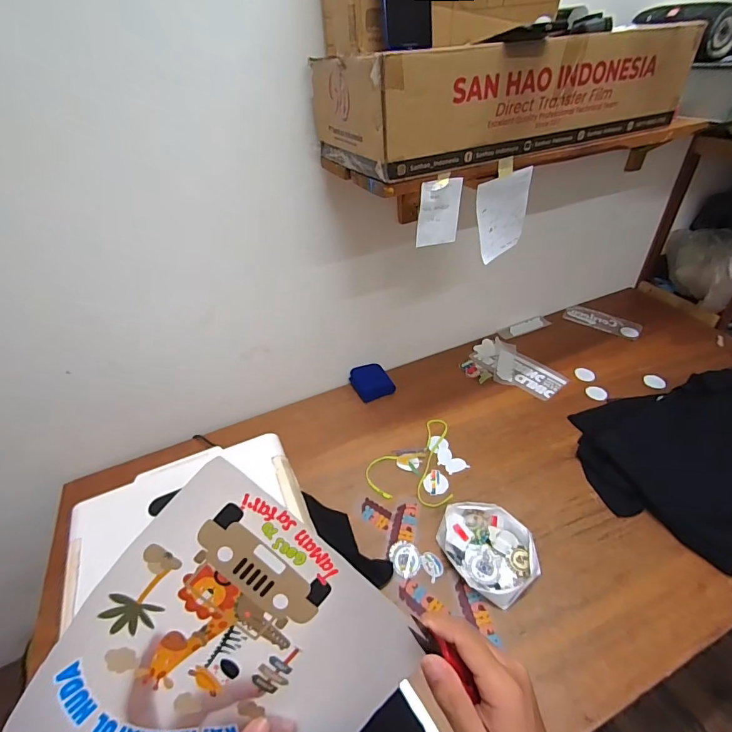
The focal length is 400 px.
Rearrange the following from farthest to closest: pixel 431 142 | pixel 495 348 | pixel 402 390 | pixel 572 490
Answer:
pixel 495 348 > pixel 402 390 > pixel 572 490 > pixel 431 142

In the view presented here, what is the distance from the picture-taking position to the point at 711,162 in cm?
128.7

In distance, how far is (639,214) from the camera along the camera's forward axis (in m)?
1.423

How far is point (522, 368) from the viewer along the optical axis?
1.269 m

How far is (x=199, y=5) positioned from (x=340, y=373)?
89.0cm

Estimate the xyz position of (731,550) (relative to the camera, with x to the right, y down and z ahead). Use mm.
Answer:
(727, 368, 793)

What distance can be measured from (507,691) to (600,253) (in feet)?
5.144

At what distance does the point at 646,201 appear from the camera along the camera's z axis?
1396 mm

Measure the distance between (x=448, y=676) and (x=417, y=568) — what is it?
1.937ft

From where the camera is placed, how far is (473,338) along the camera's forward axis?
1.406m

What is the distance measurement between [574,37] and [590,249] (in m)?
0.998

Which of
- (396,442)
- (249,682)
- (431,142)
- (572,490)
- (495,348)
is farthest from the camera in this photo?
(495,348)

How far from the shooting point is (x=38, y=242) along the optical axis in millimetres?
749

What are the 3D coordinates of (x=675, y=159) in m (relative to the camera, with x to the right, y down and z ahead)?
(1.015, -0.676, 1.306)

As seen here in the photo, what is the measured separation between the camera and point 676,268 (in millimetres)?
1430

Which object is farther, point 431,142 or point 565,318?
point 565,318

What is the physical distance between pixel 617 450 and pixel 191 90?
1.247 m

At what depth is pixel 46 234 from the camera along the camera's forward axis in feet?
2.467

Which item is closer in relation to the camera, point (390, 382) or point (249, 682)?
point (249, 682)

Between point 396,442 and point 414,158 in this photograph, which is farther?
point 396,442

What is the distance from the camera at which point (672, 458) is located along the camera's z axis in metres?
0.906

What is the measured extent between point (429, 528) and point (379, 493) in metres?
0.145

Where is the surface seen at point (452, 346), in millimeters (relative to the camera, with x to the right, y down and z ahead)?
(300, -66, 1377)
